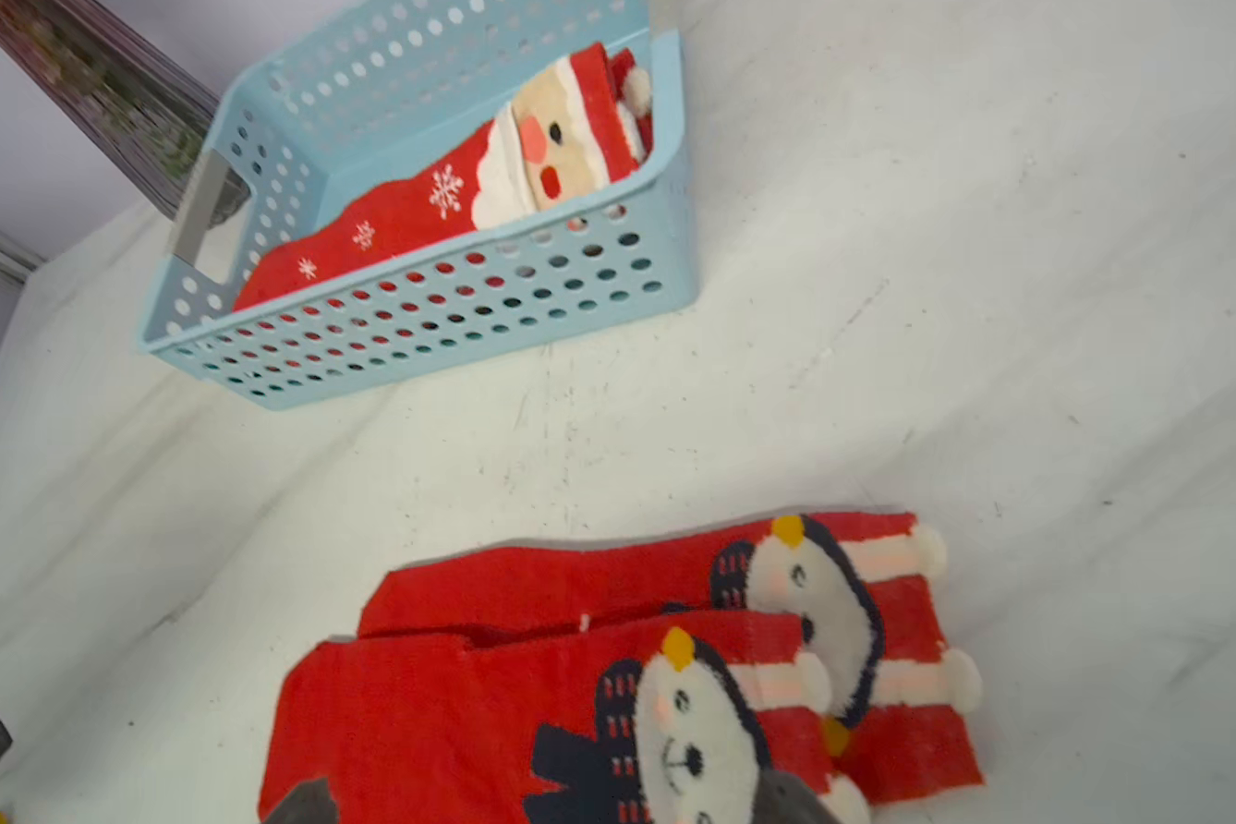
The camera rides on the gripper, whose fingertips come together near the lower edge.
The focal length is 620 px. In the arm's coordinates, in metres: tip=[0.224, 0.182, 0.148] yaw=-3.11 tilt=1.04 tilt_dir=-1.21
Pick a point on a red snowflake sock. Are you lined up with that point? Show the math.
Red snowflake sock: pixel (393, 221)
Spot straight below the gripper: (728, 816)
Gap right in the picture ~ -0.132 m
Gap up in the picture ~ 0.259 m
Picture right, in the arm's axes = (cos(yaw), sin(yaw)) = (cos(-3.11), sin(-3.11)) = (-1.000, -0.032)
Picture up, in the arm's axes = (-sin(yaw), cos(yaw)) = (0.032, -1.000)
Move = gap right * picture right + gap up * picture up = -0.132 * (-1.000, -0.032) + 0.259 * (0.032, -1.000) = (0.140, -0.255) m
New position = tip + move = (0.224, 0.182) + (0.140, -0.255) = (0.364, -0.073) m
Length of the move = sqrt(0.140**2 + (-0.255)**2) = 0.291 m
Lined up (within 0.02 m)? 0.291 >= 0.02, so no
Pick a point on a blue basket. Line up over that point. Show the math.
Blue basket: pixel (430, 336)
Spot straight below the gripper: (728, 816)
Gap right in the picture ~ -0.115 m
Gap up in the picture ~ 0.195 m
Picture right, in the arm's axes = (cos(yaw), sin(yaw)) = (cos(-3.11), sin(-3.11)) = (-1.000, -0.032)
Picture up, in the arm's axes = (-sin(yaw), cos(yaw)) = (0.032, -1.000)
Move = gap right * picture right + gap up * picture up = -0.115 * (-1.000, -0.032) + 0.195 * (0.032, -1.000) = (0.121, -0.191) m
New position = tip + move = (0.224, 0.182) + (0.121, -0.191) = (0.345, -0.009) m
Length of the move = sqrt(0.121**2 + (-0.191)**2) = 0.226 m
Lined up already (within 0.02 m)? 0.226 >= 0.02, so no
